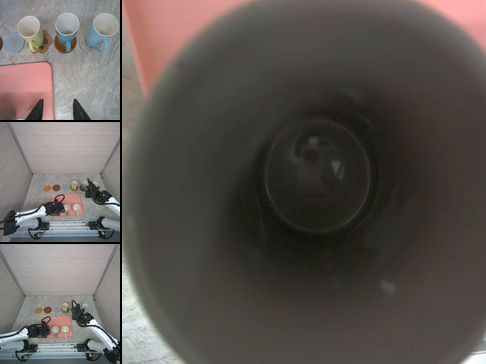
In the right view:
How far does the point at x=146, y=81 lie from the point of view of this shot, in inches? 6.2 in, roughly.
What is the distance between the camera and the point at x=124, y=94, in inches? Estimated at 6.4 in.
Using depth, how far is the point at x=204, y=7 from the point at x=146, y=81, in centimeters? About 5.1 cm.
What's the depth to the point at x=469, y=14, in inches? Roughly 5.9 in.
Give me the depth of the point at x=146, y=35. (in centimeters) 15.7 cm, roughly.
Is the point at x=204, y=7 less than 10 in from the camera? yes
